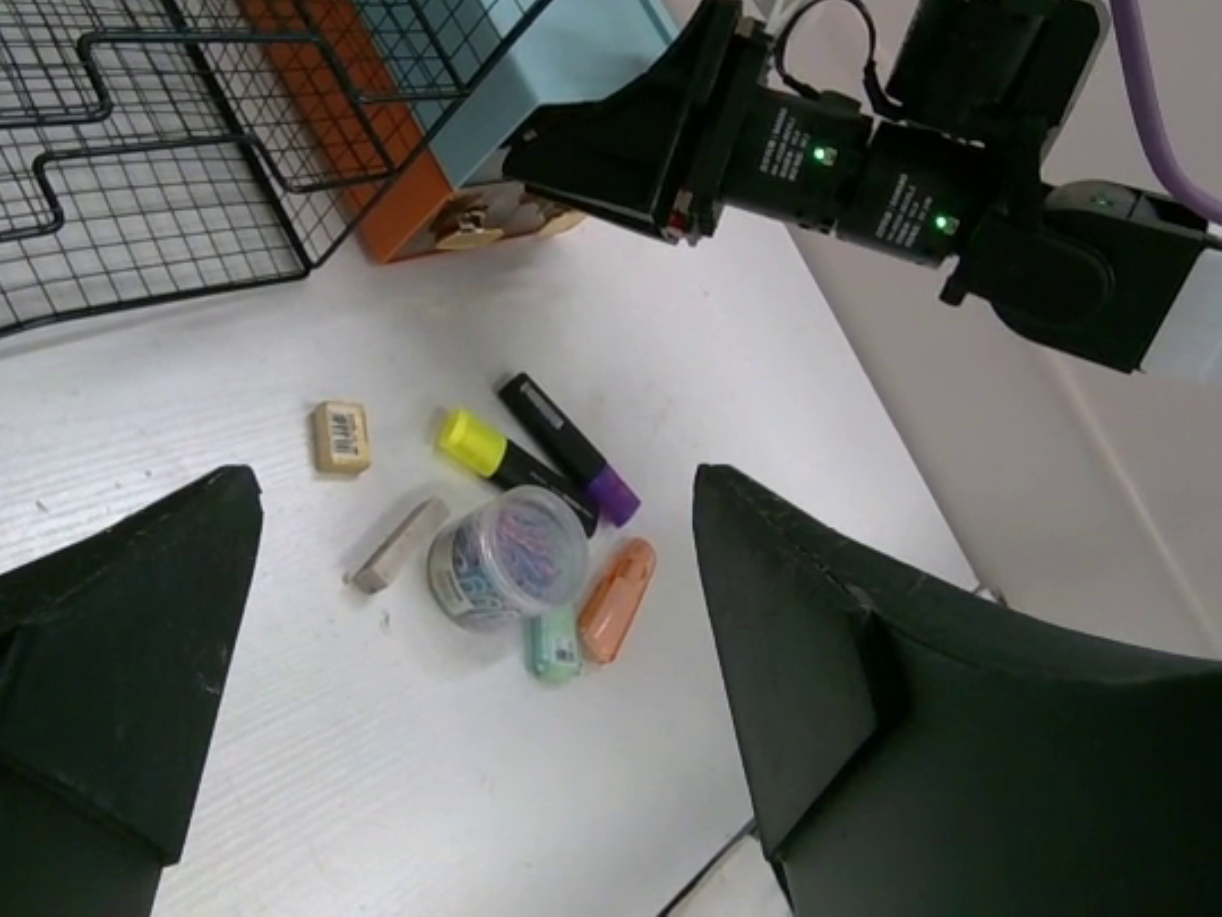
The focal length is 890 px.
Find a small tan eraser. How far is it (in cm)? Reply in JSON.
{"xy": [340, 424], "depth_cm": 42.3}
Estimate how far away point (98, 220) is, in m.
0.404
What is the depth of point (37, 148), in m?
0.401
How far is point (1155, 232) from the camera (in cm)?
32.3
